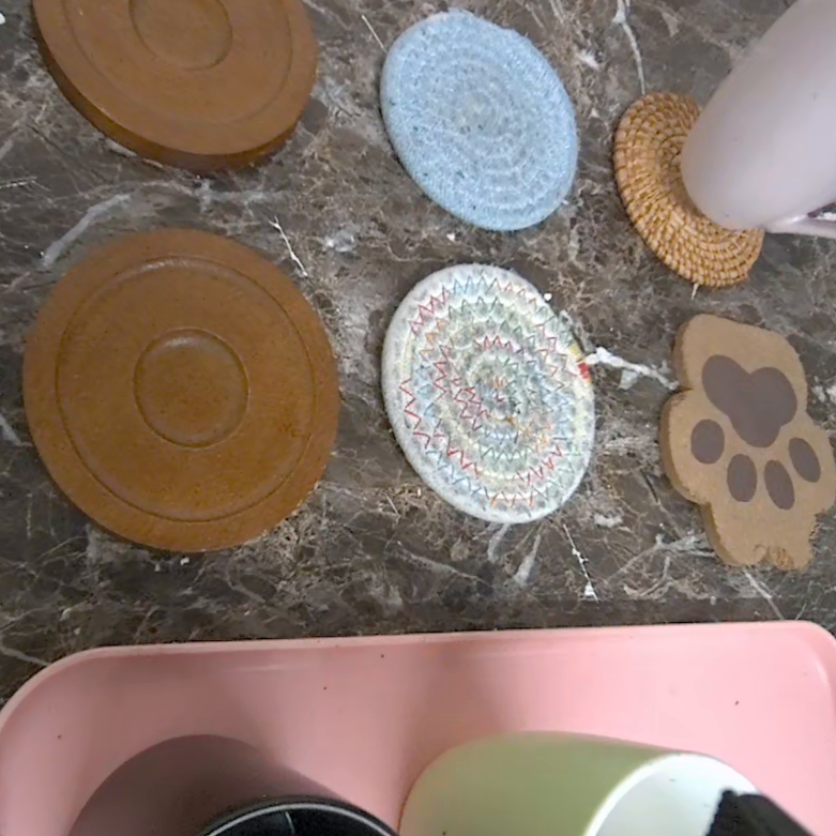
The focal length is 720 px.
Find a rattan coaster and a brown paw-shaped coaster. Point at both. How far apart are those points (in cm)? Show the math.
Rattan coaster: at (702, 249), depth ≈ 38.5 cm
Brown paw-shaped coaster: at (745, 445), depth ≈ 36.5 cm
Gap in the image plane ≈ 9.8 cm
Depth gap = 38.5 - 36.5 = 2.0 cm
Straight-line distance = √(gap in the image plane² + depth gap²) = √(9.8² + 2.0²) = 10.0 cm
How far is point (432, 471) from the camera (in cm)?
28.6
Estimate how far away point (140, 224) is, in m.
0.267
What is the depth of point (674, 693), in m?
0.315
